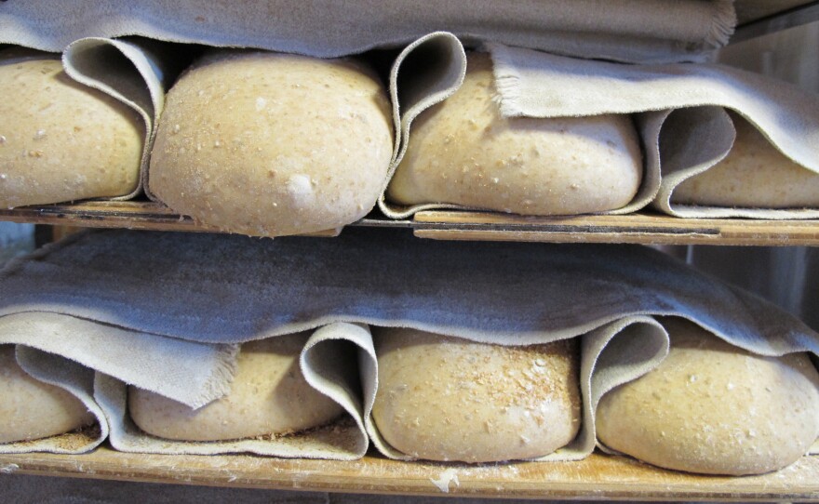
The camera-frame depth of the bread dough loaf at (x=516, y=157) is 58 centimetres.
